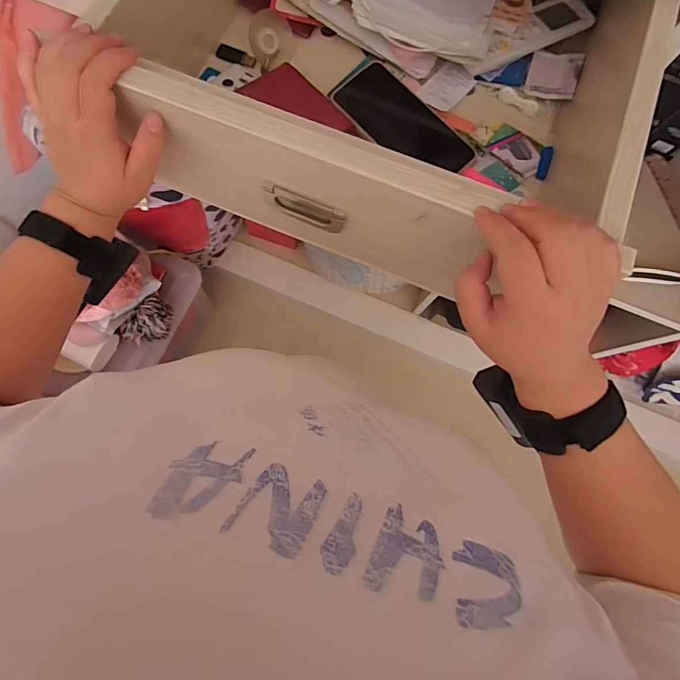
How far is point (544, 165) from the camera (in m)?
0.444
